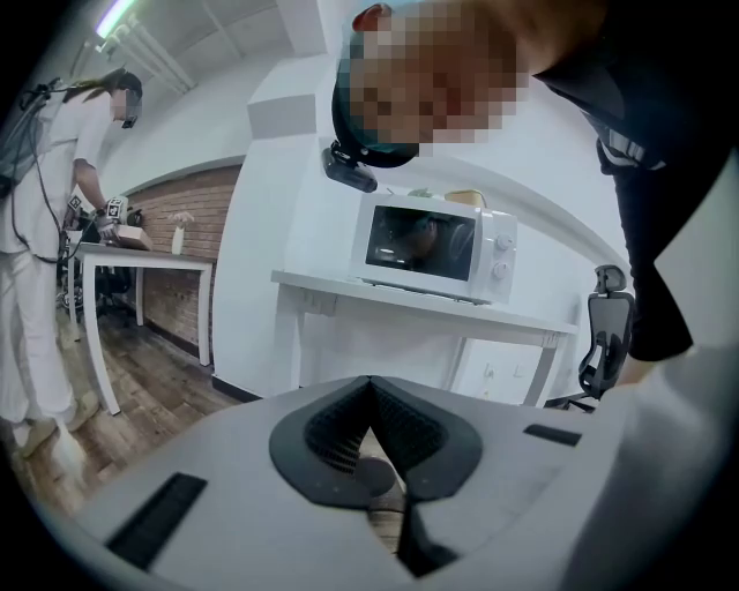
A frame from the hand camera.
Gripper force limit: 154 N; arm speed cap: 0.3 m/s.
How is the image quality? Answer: The view is bright but strongly fisheye-distorted, with dark corners and a pixelated face.
Determine whether the white table located at column 348, row 287 or the white microwave oven located at column 432, row 245 is closer to the camera. Answer: the white table
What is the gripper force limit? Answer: 154 N
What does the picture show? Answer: A wide-angle gripper view of a room with a white microwave on a white table, a person leaning in close, and another person working at a table on the left.
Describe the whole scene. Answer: A black-jawed gripper at the bottom faces a white table with a microwave on it, while a person in dark clothing with a head-mounted device leans in from the upper right. On the left, a person in white with a backpack and cables stands at another white table by a brick-patterned wall. The floor looks like wood, and an office chair is on the right.
